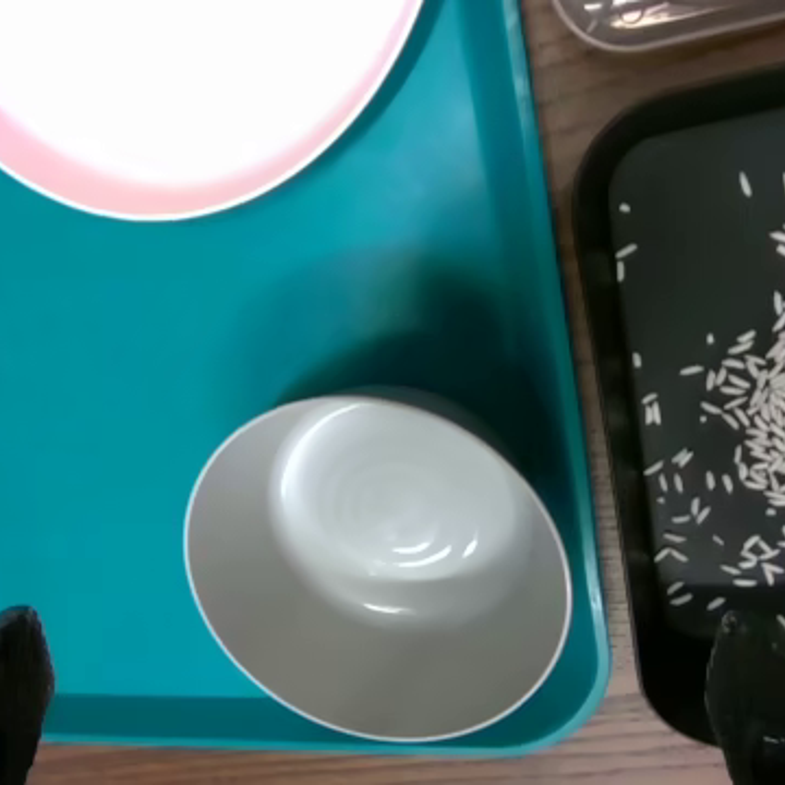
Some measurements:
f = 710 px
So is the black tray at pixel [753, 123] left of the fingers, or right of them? Right, as far as I can tell.
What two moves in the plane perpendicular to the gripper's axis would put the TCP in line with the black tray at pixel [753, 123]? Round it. You'd move 10 centimeters right and 6 centimeters up.
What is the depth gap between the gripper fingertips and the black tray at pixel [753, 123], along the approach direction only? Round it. Still 13 centimeters.
